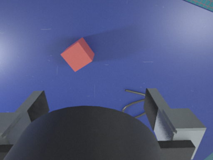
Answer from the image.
Q1. Is it the case that the spot at <138, 36> lies farther from the camera than the spot at <74, 80>?
(1) Yes (2) No
A1. (2)

Q2. Q: distance between the block at <78, 54> and the spot at <74, 80>?
(1) 10 centimeters (2) 18 centimeters
A2. (1)

Q3. What distance is the spot at <31, 48> from the camera at?
(1) 18 centimeters (2) 10 centimeters (3) 53 centimeters (4) 31 centimeters
A3. (4)

Q4. How far is the block at <78, 54> from me, looking through this camera?
(1) 16 centimeters (2) 26 centimeters
A4. (2)

Q5. Is the spot at <43, 81> farther from the camera than the spot at <109, 1>?
(1) Yes (2) No
A5. (1)

